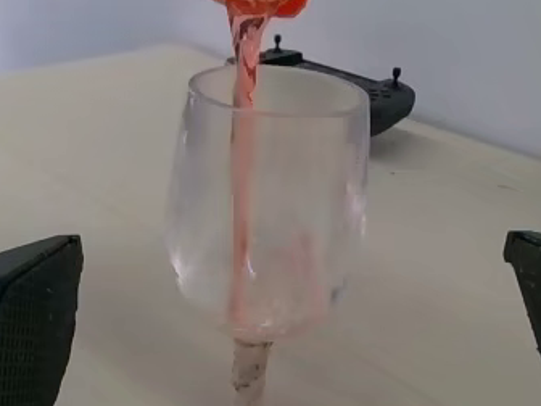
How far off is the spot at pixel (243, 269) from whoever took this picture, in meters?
approximately 0.194 m
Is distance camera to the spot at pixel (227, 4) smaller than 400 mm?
yes
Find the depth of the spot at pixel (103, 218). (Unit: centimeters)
approximately 44.9 cm
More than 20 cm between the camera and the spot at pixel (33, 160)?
yes
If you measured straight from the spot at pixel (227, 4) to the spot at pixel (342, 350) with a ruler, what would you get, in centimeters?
approximately 20.5 cm
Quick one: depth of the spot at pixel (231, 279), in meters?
approximately 0.196 m
